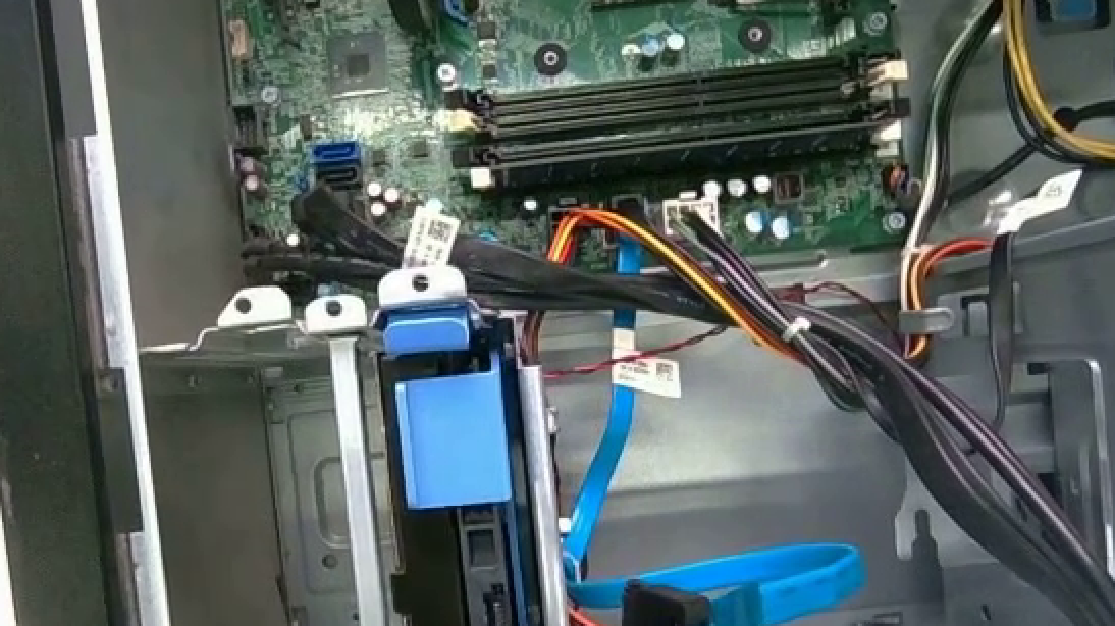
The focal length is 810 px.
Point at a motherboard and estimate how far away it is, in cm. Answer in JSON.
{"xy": [506, 64], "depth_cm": 30.0}
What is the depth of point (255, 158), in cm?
30.3
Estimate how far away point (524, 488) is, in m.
0.176
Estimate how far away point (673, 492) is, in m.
0.320
